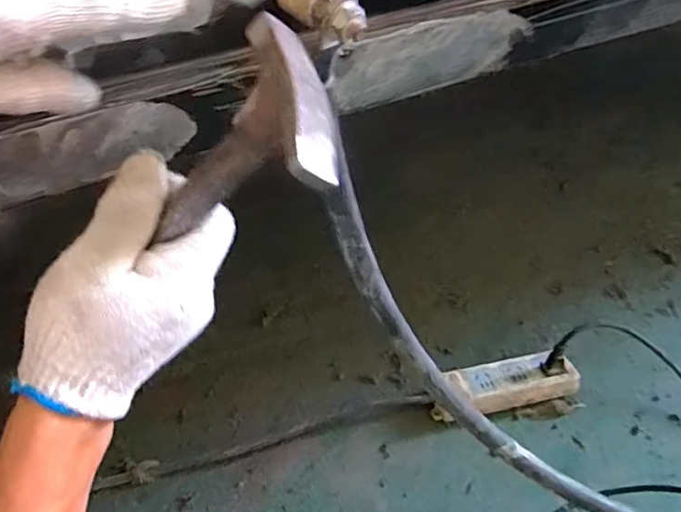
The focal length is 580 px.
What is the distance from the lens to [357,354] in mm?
781

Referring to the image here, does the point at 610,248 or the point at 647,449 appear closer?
the point at 647,449

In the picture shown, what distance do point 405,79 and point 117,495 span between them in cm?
54.6

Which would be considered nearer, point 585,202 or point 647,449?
point 647,449

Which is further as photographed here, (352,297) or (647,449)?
(352,297)

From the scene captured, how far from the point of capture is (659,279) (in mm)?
876

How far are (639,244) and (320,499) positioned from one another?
24.59 inches

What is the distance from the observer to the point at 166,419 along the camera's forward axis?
70.4 cm

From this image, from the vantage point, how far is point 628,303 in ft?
2.79

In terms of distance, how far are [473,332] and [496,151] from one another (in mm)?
401

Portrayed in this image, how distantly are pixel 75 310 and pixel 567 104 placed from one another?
3.677 feet

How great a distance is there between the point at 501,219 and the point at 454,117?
259mm

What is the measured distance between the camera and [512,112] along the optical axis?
1.14 m

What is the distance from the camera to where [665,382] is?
76.0 centimetres

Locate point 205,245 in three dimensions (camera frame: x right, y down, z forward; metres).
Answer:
(-0.069, -0.005, 0.285)

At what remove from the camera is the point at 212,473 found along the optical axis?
0.66 meters

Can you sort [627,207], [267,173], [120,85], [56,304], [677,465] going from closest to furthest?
[56,304]
[120,85]
[677,465]
[267,173]
[627,207]

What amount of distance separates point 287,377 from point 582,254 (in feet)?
1.62

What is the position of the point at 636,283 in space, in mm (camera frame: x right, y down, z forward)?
(425, 40, 874)

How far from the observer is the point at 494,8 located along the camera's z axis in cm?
37.2

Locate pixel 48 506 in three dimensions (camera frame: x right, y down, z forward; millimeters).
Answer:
(-135, 116, 254)

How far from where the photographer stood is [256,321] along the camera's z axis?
0.82 meters

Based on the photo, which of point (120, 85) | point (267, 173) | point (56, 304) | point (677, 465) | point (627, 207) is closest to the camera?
point (56, 304)
